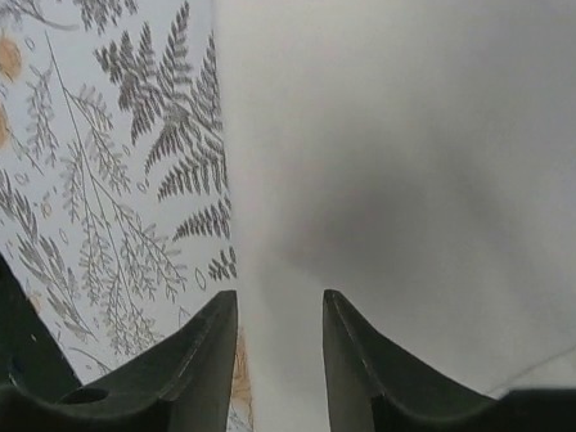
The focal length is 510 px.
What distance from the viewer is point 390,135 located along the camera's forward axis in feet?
0.498

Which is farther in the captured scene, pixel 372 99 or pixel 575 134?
pixel 372 99

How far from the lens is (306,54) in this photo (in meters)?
0.160

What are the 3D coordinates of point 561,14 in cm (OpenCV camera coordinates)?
(6.5, -4.8, 12.2)

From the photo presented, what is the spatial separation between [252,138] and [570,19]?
0.325 ft

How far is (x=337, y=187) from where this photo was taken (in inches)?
6.50

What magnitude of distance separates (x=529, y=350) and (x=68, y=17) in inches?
8.40

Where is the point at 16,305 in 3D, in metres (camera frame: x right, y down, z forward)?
(-0.166, 0.055, 0.303)

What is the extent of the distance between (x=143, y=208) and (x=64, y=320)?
0.103 metres

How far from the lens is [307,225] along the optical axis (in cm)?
17.5

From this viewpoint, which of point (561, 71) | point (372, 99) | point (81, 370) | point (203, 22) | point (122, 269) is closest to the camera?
point (561, 71)

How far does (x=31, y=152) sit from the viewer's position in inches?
9.85

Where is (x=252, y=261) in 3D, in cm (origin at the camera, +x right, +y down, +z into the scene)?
(-1.3, 1.7, 19.1)

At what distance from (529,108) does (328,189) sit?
0.064 meters

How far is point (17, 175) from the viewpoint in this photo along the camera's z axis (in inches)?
10.34

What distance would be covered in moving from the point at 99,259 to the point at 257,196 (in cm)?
10.4

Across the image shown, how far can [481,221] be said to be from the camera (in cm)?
14.4

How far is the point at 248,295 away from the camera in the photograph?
197 millimetres

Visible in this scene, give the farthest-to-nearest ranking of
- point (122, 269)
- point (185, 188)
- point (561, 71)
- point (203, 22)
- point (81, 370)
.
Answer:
point (81, 370), point (122, 269), point (185, 188), point (203, 22), point (561, 71)

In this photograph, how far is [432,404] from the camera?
69 millimetres

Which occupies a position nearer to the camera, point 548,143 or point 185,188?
point 548,143

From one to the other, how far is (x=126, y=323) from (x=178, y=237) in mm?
65

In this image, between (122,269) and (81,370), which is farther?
(81,370)
